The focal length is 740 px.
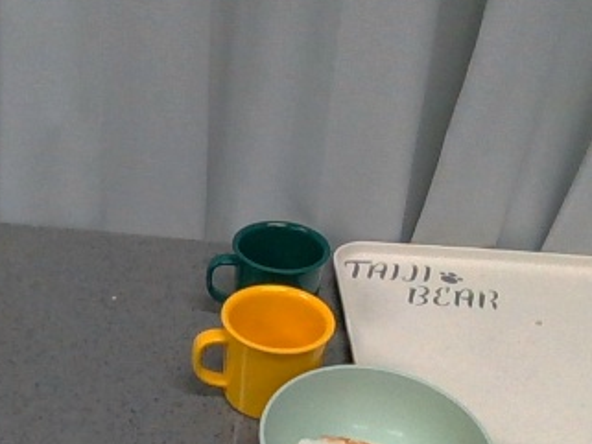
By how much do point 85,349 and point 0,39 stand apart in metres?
0.283

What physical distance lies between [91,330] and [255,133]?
23.4cm

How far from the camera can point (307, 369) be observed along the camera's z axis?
18.77 inches

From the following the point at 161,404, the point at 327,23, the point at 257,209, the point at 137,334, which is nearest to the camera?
the point at 161,404

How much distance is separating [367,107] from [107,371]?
1.024ft

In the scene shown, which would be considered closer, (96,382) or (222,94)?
(96,382)

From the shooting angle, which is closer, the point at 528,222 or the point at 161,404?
the point at 161,404

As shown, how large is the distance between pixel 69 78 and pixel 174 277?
0.647 ft

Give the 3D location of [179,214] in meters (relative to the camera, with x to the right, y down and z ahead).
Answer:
(-0.112, -0.007, 0.706)

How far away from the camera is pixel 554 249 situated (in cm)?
73.2

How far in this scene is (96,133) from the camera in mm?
665

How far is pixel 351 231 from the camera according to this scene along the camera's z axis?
0.719m

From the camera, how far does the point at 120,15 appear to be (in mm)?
616

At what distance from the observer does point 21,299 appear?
596 millimetres

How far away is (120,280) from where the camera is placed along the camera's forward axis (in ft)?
2.099

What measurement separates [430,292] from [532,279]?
107 mm

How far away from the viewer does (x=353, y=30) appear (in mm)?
622

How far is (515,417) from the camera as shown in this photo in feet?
1.763

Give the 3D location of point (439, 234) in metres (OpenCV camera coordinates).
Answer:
(0.134, 0.014, 0.719)

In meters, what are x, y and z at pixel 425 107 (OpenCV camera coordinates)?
(0.109, -0.097, 0.669)

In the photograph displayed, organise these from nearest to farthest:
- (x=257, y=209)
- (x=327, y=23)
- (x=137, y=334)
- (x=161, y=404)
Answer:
(x=161, y=404) → (x=137, y=334) → (x=327, y=23) → (x=257, y=209)

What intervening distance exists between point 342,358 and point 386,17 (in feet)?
0.894
